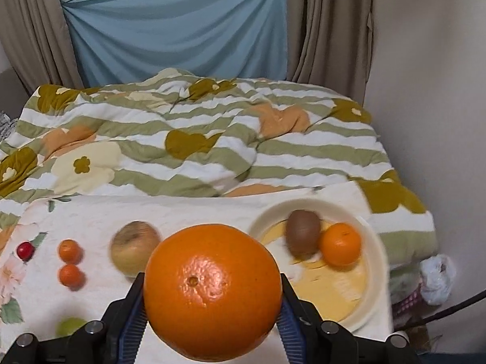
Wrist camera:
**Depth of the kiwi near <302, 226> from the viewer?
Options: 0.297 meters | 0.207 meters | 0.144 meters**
0.297 meters

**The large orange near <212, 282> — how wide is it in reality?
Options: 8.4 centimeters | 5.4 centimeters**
5.4 centimeters

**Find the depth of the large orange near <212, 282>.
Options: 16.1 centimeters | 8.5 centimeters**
8.5 centimeters

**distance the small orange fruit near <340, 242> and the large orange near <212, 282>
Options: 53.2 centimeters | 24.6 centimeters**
24.6 centimeters

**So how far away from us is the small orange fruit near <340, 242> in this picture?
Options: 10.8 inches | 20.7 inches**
10.8 inches

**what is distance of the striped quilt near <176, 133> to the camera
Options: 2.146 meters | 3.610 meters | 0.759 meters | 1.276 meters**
0.759 meters

